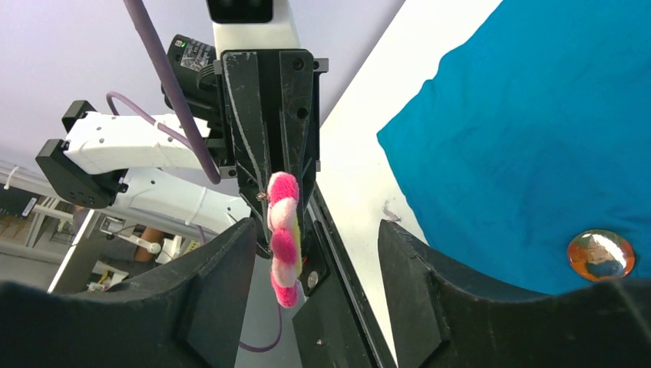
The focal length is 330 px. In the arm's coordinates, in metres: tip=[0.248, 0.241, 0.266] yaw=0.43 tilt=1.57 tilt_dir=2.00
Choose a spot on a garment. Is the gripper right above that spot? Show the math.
Garment: at (516, 142)
Spot straight below the gripper: (568, 327)
Gap right in the picture ≈ 0.032 m, ignoring height (the point only appears left of the landing spot because of the viewpoint)
Gap up in the picture ≈ 0.192 m
Picture right, in the arm's axes = (cos(yaw), sin(yaw)) = (cos(0.43), sin(0.43)) = (0.909, 0.417)
Picture up, in the arm's axes = (-sin(yaw), cos(yaw)) = (-0.417, 0.909)
Move = gap right · picture right + gap up · picture up = 0.032 · (0.909, 0.417) + 0.192 · (-0.417, 0.909) = (-0.051, 0.188) m
New position = tip + move = (0.248, 0.241) + (-0.051, 0.188) = (0.197, 0.429) m
Distance to move = √((-0.051)² + 0.188²) = 0.195 m
Lined up (within 0.02 m)? 0.195 ≥ 0.02, so no
